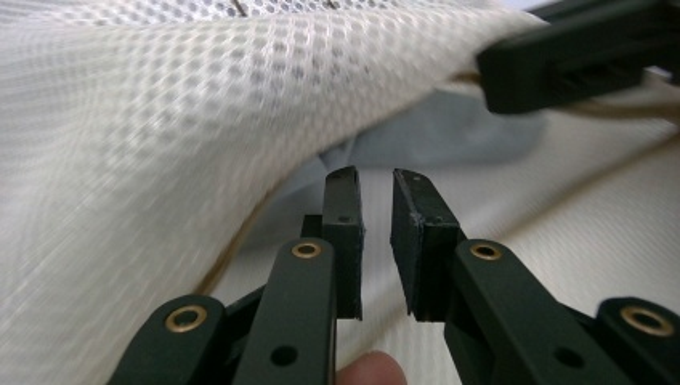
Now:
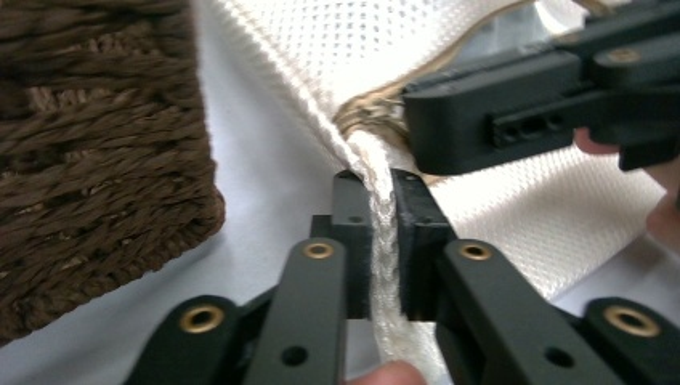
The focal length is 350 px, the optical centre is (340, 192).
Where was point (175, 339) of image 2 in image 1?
on the gripper
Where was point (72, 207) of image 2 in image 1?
moved
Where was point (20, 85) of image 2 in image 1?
moved
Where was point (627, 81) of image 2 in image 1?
moved
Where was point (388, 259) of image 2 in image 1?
moved
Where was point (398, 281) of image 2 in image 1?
moved
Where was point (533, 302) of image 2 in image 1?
on the gripper
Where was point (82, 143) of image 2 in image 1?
moved
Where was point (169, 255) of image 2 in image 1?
out of view
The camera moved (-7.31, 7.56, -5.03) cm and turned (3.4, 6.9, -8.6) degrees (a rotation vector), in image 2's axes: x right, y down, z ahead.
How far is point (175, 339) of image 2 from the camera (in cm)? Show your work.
Same point in image 1: it moves with the camera, so can't triangulate
Depth by eye ≈ 5.3 cm
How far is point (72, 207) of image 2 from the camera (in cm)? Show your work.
Same point in image 1: it moved, so can't triangulate
Depth by eye ≈ 7.2 cm
